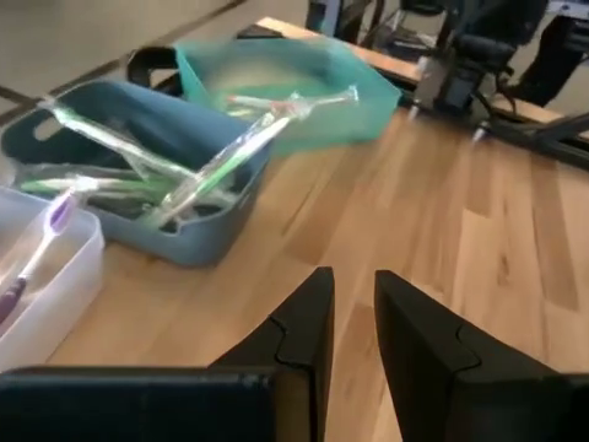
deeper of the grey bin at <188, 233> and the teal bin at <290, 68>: The teal bin.
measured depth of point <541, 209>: 50.1 cm.
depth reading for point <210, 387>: 3.5 cm.
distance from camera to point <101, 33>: 265.4 cm.
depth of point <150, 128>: 43.4 cm.
